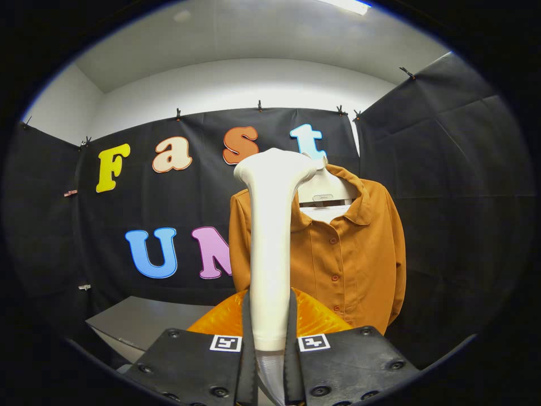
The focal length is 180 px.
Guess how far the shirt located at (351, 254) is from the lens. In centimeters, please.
38.4 cm
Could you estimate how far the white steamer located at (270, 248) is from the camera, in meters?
0.124 m
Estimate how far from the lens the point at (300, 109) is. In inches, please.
42.2 in
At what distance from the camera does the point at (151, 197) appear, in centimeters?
84.3 cm
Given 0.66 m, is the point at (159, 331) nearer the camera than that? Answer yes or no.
yes
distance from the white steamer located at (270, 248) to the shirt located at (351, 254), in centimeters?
33.6 cm
